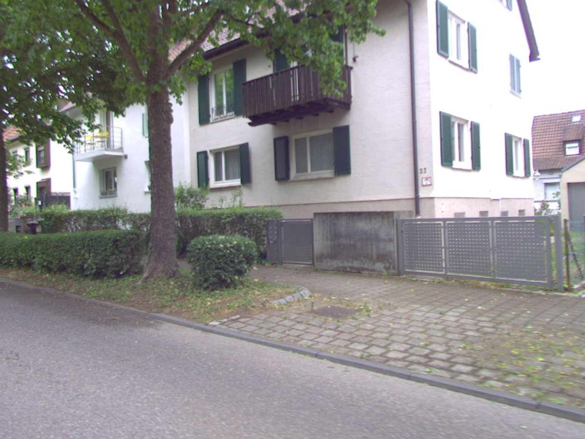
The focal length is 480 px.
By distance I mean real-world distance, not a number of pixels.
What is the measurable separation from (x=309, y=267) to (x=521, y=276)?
4.71 meters

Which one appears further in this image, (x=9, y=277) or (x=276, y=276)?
(x=9, y=277)

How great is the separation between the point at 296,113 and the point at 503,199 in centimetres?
736

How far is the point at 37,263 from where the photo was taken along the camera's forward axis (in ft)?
33.2

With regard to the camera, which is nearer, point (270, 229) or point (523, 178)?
point (270, 229)

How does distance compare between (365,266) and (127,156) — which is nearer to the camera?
(365,266)

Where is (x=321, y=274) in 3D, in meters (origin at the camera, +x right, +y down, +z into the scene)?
(0.60, 1.12, 10.04)

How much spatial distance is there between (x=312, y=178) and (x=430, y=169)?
387cm

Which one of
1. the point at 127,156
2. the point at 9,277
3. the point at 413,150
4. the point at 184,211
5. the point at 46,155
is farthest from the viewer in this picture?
the point at 46,155

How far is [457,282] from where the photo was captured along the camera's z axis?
850 cm

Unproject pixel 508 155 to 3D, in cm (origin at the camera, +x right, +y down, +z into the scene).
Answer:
(713, -207, 1581)

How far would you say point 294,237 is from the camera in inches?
438

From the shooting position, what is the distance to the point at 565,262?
741 cm

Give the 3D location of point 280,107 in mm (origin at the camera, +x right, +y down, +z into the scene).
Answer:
(-341, -3111, 13518)

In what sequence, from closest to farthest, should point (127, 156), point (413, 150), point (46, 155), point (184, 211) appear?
point (413, 150)
point (184, 211)
point (127, 156)
point (46, 155)

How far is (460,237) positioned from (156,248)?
5323 mm

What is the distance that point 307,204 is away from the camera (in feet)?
47.7

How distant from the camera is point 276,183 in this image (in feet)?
50.5

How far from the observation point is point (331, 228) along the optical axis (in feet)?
33.8

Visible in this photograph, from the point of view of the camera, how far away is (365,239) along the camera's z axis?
32.0 feet

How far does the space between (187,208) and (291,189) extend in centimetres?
405

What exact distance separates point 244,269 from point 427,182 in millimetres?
6301

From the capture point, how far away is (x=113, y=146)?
22.4m
